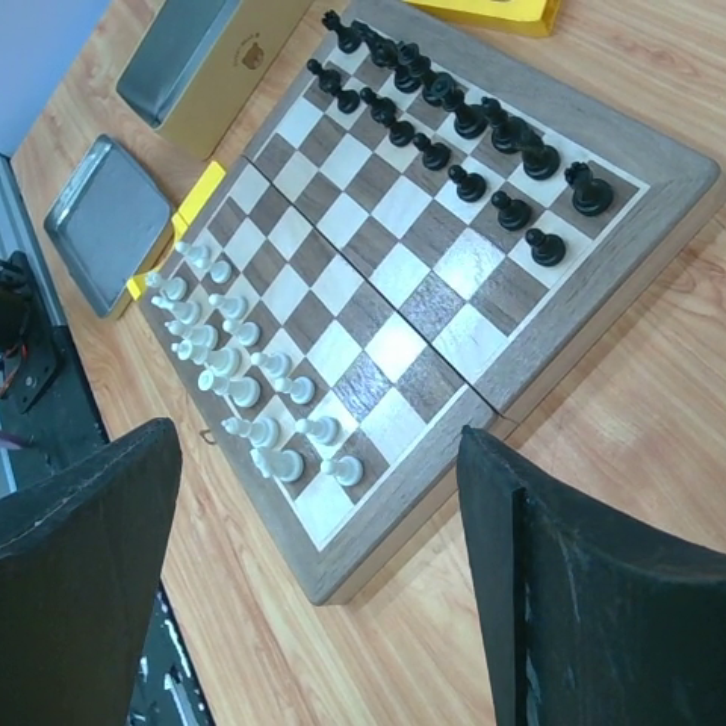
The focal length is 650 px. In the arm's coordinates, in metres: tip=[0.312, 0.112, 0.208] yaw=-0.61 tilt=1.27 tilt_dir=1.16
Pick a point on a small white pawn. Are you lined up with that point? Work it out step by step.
Small white pawn: at (345, 468)
Spot straight below the gripper: (565, 511)
Error right in the image ≈ -0.107 m
Error up in the image ≈ 0.028 m
Image right, in the arm's axes = (cos(yaw), sin(yaw)) = (cos(-0.61), sin(-0.61)) = (0.820, -0.573)
Image up, in the arm's axes = (-sin(yaw), cos(yaw)) = (0.573, 0.820)
Move = error right × image right + error up × image up = -0.107 × (0.820, -0.573) + 0.028 × (0.573, 0.820) = (-0.072, 0.084) m
New position = tip + move = (0.312, 0.112) + (-0.072, 0.084) = (0.240, 0.196) m
Distance to move = √((-0.072)² + 0.084²) = 0.111 m
Lined up (within 0.02 m)? 0.111 ≥ 0.02, so no
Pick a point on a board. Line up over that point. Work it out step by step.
Board: at (505, 318)
Spot straight below the gripper: (565, 511)
Error right in the image ≈ -0.011 m
Error up in the image ≈ 0.091 m
Image right, in the arm's axes = (cos(yaw), sin(yaw)) = (cos(-0.61), sin(-0.61)) = (0.820, -0.573)
Image up, in the arm's axes = (-sin(yaw), cos(yaw)) = (0.573, 0.820)
Move = error right × image right + error up × image up = -0.011 × (0.820, -0.573) + 0.091 × (0.573, 0.820) = (0.043, 0.081) m
New position = tip + move = (0.312, 0.112) + (0.043, 0.081) = (0.355, 0.193) m
Distance to move = √(0.043² + 0.081²) = 0.092 m
Lined up already (within 0.02 m)? 0.092 ≥ 0.02, so no
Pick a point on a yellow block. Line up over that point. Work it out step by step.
Yellow block: at (203, 189)
Spot straight below the gripper: (565, 511)
Error right in the image ≈ -0.241 m
Error up in the image ≈ 0.256 m
Image right, in the arm's axes = (cos(yaw), sin(yaw)) = (cos(-0.61), sin(-0.61)) = (0.820, -0.573)
Image up, in the arm's axes = (-sin(yaw), cos(yaw)) = (0.573, 0.820)
Move = error right × image right + error up × image up = -0.241 × (0.820, -0.573) + 0.256 × (0.573, 0.820) = (-0.051, 0.348) m
New position = tip + move = (0.312, 0.112) + (-0.051, 0.348) = (0.261, 0.460) m
Distance to move = √((-0.051)² + 0.348²) = 0.352 m
Lined up already (within 0.02 m)? 0.352 ≥ 0.02, so no
